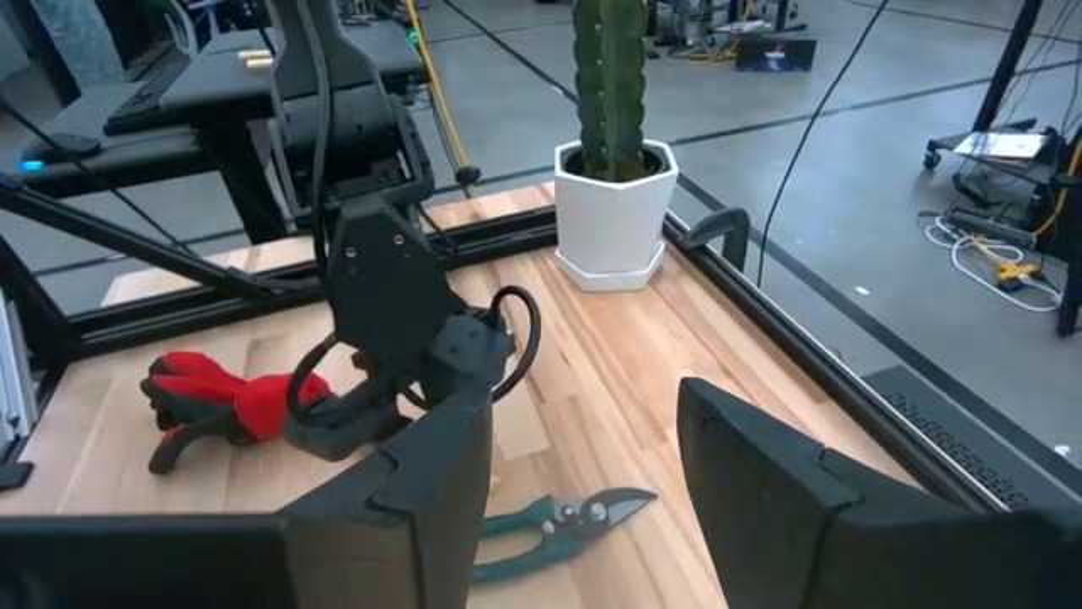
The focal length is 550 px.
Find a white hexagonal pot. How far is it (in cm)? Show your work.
Location: (611, 213)
Endpoints: (557, 215), (665, 215)
Size in the image = 665 - 557 = 108 px
True size ≈ 11.8 cm
Depth = focal length · true size / size in the image = 550 · 11.8 / 108 = 60.1 cm
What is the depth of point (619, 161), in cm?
57.9
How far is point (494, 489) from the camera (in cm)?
44.1
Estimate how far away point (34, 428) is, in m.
0.536
